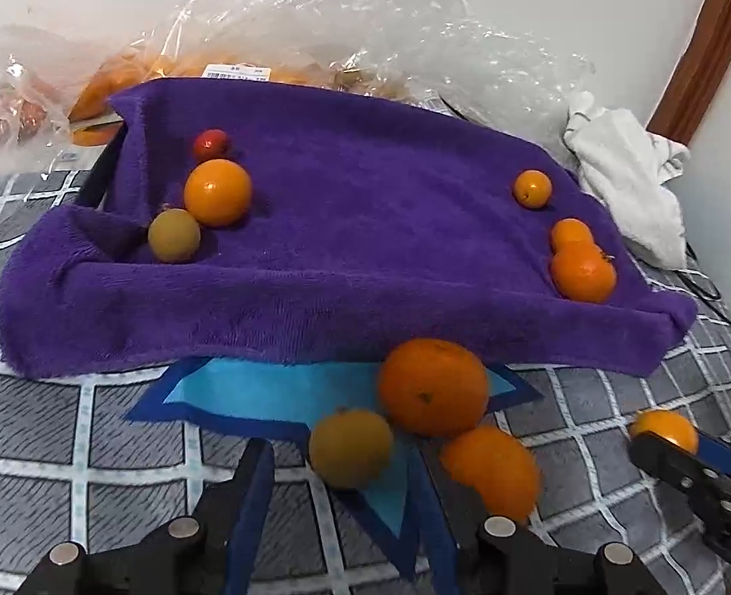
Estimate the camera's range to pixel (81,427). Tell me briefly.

About 11.3 centimetres.

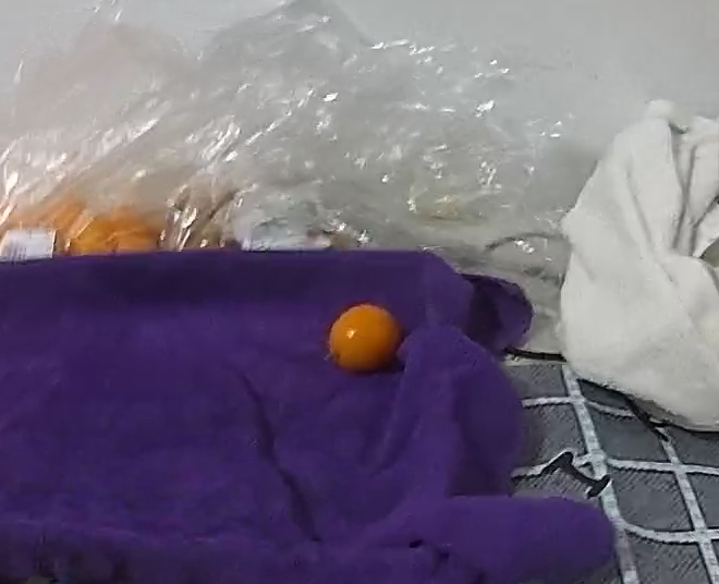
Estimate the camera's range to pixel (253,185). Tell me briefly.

About 42.4 centimetres.

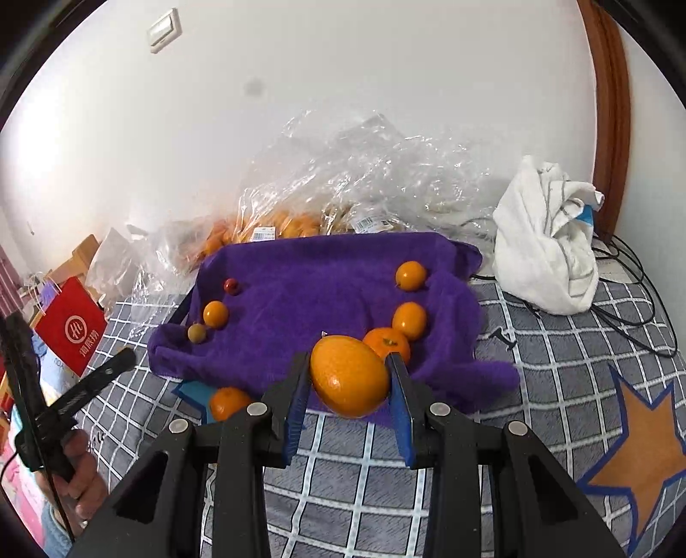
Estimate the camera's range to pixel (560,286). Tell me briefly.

About 19.0 centimetres.

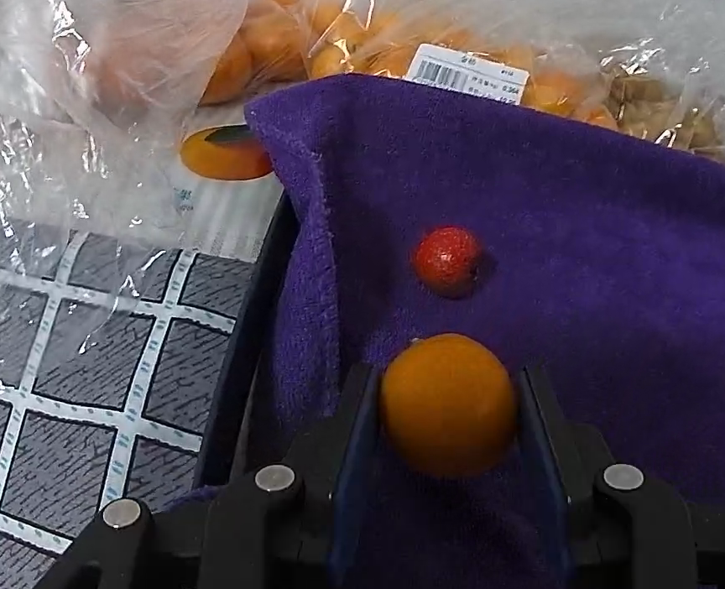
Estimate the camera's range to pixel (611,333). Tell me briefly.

About 16.8 centimetres.

